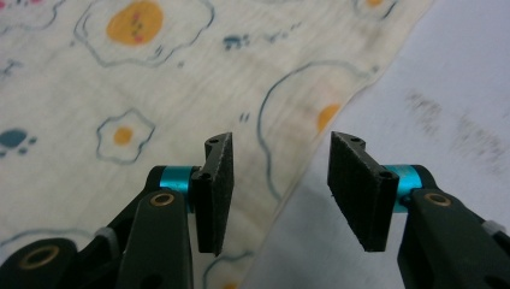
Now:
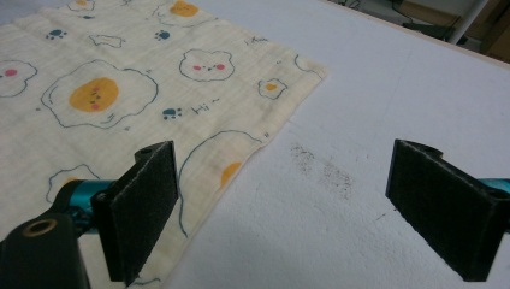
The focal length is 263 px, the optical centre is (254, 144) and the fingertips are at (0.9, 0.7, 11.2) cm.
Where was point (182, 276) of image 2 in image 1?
[273, 249]
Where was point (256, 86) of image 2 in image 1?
[351, 3]
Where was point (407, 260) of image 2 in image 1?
out of view
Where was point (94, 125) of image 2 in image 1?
[140, 62]
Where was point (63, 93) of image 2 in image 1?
[98, 22]
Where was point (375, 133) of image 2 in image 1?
out of view
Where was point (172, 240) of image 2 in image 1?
[262, 204]
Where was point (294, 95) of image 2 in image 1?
[410, 12]
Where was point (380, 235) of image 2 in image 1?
out of view
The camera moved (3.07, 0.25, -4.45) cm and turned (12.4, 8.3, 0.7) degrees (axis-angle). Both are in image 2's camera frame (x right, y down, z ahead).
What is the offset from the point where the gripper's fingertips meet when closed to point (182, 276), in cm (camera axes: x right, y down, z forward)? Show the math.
In image 1: (273, 249)
Lens distortion: small
Without the rotation = (273, 249) rotated by (-12.4, -8.3, -0.7) degrees = (236, 322)
Disparity in x = 236 − 182 = 54 px
Pixels from centre = 236 − 254 = -18 px
Depth = (focal length × move right − pixels from centre × move ahead) / disparity = (263 × 3.07 − (-18) × (-4.45)) / 54 = (807.41 − 80.1) / 54 = 727.31 / 54 = 13.5 cm
Right of the camera ≈ -3.8 cm
Down from the camera ≈ 6.9 cm
From the fingertips = (right, down, depth) − fingertips = (-3.8, 6.9, 13.5) − (0.9, 0.7, 11.2) = (-4.7, 6.2, 2.3) cm
Would the fingertips close on that exact spot? no
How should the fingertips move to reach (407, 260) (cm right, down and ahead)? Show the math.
In image 1: out of view, so can't triangulate
Depth ≈ 14.7 cm
Right of the camera = (x − centre x) × depth / focal length = (407 − 254) × 14.7 / 263 = 8.6 cm
Down from the camera = (y − centre y) × depth / focal length = (260 − 144) × 14.7 / 263 = 6.5 cm
From the fingertips = (right, down, depth) − fingertips = (8.6, 6.5, 14.7) − (0.9, 0.7, 11.2) = (7.7, 5.8, 3.5) cm
Would the fingertips close on that exact spot? no
